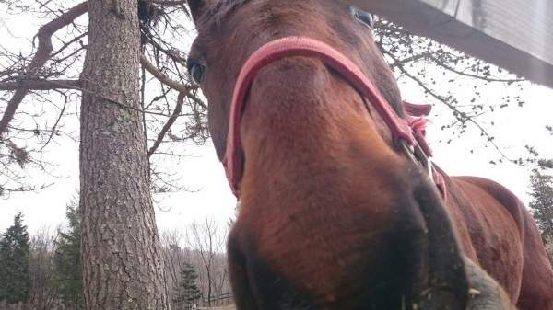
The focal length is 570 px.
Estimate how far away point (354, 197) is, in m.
0.389
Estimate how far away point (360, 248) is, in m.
0.373
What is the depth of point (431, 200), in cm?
40.4
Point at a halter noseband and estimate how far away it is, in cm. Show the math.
Pixel: (330, 61)
Opposite edges: (234, 94), (426, 143)
Span in pixels = sqrt((426 - 234)^2 + (143 - 94)^2) = 198 px
Physical span: about 17.4 cm
Distance = focal length * physical span / span in pixels = 570 * 17.4 / 198 = 50.1 cm
